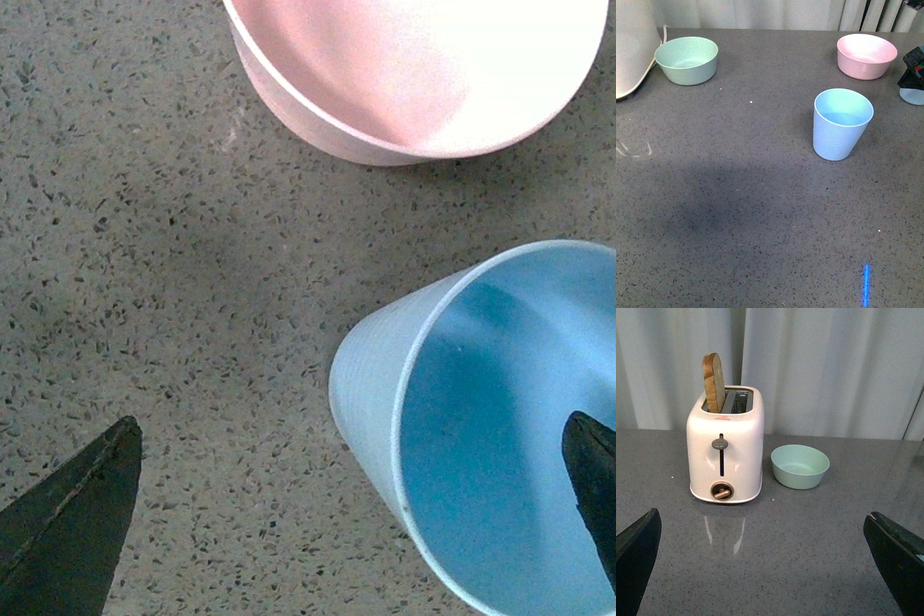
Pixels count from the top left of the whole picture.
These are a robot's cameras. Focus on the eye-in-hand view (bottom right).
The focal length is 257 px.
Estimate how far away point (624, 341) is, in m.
0.605
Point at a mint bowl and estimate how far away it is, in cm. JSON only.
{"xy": [800, 467], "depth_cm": 57.8}
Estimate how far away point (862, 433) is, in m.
0.724
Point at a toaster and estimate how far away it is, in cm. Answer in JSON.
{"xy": [725, 452], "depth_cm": 39.4}
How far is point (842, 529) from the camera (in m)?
0.426
